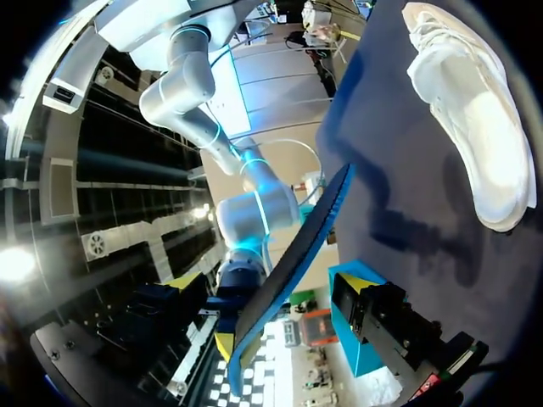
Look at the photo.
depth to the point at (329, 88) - 1.9m.
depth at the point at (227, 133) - 1.8m.
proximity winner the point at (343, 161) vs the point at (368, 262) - The point at (368, 262).
